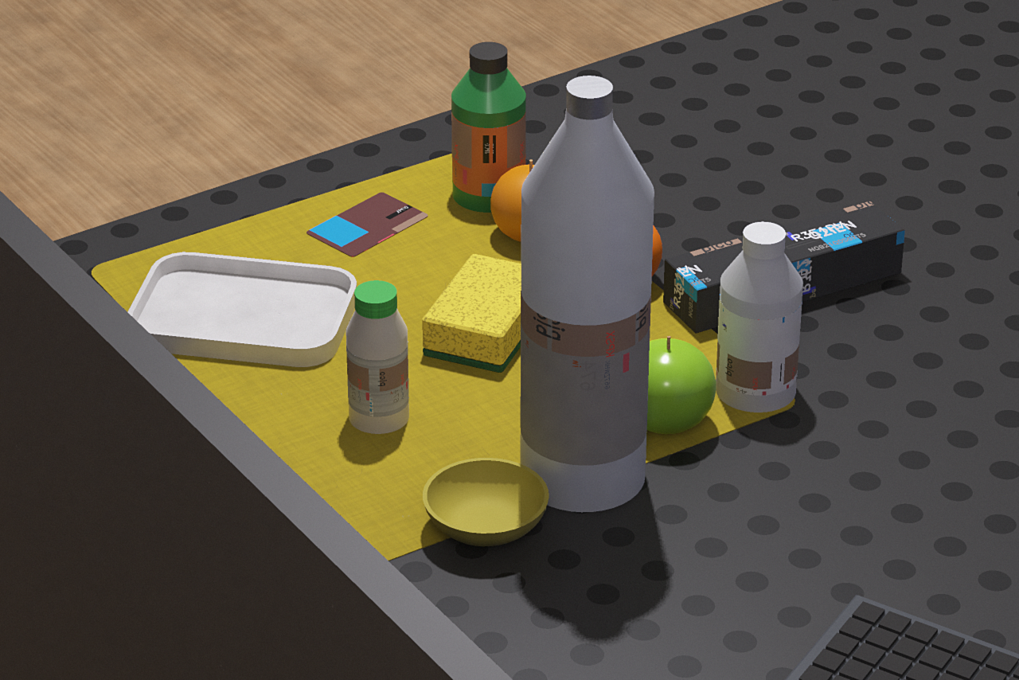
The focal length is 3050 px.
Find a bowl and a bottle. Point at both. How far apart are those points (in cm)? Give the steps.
Bowl: pixel (486, 501), depth ≈ 211.4 cm
Bottle: pixel (759, 324), depth ≈ 216.9 cm
Difference in the image plane ≈ 22.9 cm
Depth difference = 216.9 - 211.4 = 5.5 cm
Total distance = √(difference in the image plane² + depth difference²) = √(22.9² + 5.5²) = 23.6 cm
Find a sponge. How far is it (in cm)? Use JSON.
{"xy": [477, 316], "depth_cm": 225.4}
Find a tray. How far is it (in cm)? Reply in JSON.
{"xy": [246, 308], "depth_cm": 231.9}
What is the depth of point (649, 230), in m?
2.015
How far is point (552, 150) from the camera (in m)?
1.993
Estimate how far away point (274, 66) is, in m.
4.017
